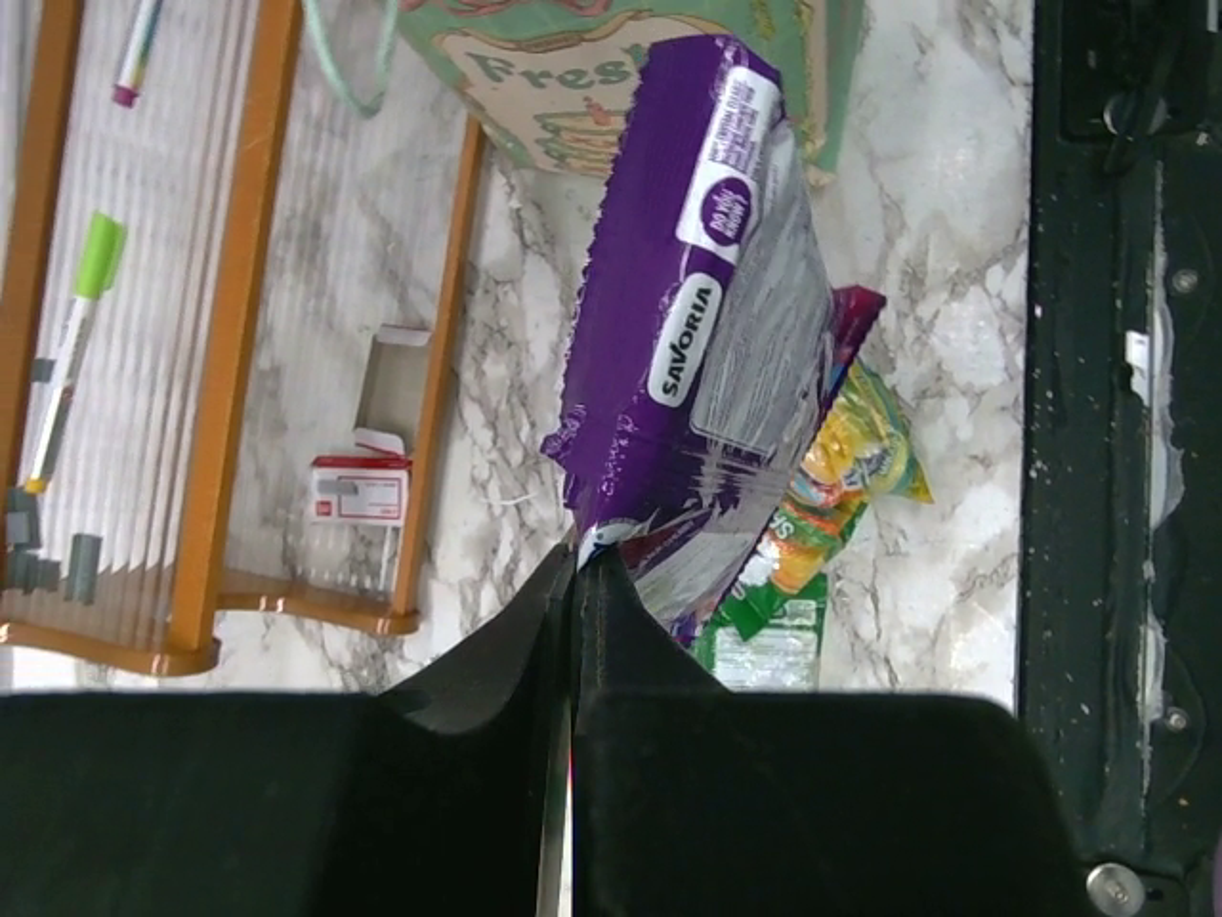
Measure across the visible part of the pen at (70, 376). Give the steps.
True span ≈ 13.8 cm
Edges: (41, 491), (110, 219)
Span in pixels = √((110 − 41)² + (491 − 219)²) = 281 px
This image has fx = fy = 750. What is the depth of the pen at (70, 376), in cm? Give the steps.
Depth = focal length × true span ÷ span in pixels = 750 × 13.8 ÷ 281 = 36.8 cm
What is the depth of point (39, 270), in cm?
37.0
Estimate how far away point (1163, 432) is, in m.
0.409
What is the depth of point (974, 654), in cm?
42.9
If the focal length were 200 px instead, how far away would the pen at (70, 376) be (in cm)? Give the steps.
Depth = focal length × true span ÷ span in pixels = 200 × 13.8 ÷ 281 = 9.8 cm
